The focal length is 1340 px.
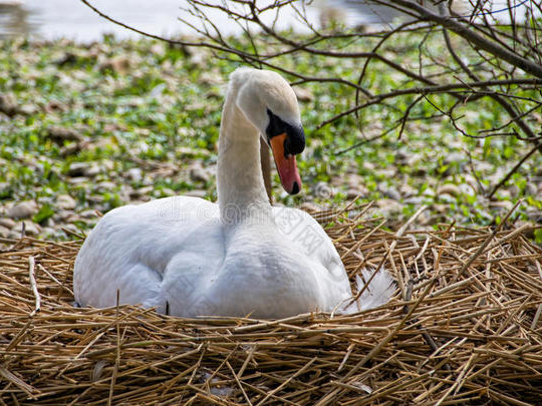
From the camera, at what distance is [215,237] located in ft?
23.0

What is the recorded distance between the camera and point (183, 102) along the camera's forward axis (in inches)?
654

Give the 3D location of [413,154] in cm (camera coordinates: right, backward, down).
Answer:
(148, -1399, -50)

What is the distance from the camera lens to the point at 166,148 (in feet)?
47.0

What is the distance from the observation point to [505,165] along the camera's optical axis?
13.4 metres

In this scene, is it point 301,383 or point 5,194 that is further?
point 5,194

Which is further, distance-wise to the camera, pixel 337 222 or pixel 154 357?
pixel 337 222

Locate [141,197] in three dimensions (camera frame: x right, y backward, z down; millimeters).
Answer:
(-1164, -12028, -45)

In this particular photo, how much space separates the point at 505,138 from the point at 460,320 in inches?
334

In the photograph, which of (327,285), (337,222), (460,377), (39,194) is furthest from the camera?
(39,194)

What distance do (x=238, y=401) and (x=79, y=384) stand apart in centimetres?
66

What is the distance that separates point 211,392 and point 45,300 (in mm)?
2223

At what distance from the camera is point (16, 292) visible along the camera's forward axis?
292 inches

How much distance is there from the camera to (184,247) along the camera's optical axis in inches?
270

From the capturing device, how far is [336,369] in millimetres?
5874

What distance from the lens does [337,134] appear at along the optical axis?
14849 mm

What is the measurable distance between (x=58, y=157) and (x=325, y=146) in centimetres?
278

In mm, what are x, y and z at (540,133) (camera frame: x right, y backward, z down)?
(1308, -6511, -336)

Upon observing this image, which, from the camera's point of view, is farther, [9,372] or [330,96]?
[330,96]

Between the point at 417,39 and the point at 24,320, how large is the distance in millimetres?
16526

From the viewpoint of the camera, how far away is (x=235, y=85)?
7.16m

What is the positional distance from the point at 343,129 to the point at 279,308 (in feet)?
29.5

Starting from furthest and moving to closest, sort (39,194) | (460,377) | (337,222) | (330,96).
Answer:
(330,96)
(39,194)
(337,222)
(460,377)
